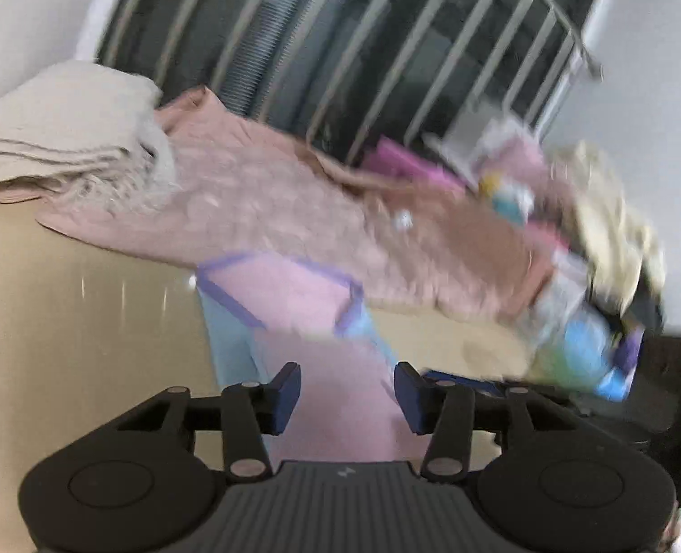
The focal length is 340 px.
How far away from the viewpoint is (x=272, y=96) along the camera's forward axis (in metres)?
0.692

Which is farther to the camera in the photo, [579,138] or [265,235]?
[579,138]

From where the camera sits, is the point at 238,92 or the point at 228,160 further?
the point at 238,92

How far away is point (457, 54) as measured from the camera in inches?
29.68

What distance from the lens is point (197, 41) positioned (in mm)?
578

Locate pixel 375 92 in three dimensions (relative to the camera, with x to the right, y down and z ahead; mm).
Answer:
(88, -483, 785)

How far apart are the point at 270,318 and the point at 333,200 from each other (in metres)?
0.386

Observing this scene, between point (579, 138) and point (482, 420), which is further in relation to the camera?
point (579, 138)

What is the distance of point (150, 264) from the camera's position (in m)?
0.279

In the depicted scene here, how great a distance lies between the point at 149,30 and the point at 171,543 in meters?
0.894

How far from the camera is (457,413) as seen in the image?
0.082 meters

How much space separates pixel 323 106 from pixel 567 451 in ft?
2.736

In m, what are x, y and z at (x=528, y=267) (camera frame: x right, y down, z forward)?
(0.291, -0.016, 0.466)

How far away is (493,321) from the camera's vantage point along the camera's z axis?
503 millimetres

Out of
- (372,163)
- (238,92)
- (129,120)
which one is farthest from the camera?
(372,163)

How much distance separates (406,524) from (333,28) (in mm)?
938

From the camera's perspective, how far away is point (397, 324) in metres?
0.376

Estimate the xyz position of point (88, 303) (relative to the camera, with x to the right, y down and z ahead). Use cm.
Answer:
(-19.7, 1.9, 20.8)

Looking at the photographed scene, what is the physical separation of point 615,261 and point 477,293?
44.3cm

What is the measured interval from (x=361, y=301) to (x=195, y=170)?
1.113 ft

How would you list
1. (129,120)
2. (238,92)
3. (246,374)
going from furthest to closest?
(238,92), (129,120), (246,374)

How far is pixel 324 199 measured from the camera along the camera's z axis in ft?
1.996

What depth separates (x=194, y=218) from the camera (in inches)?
14.15
